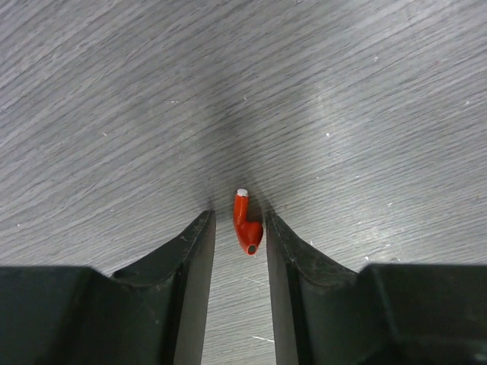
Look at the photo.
Question: How far from the tips of my gripper is the red earbud near (x=249, y=231)? (in cm) Roughly is fine. Reply in plain English.
Answer: The gap between the jaw tips and the red earbud near (x=249, y=231) is about 1 centimetre.

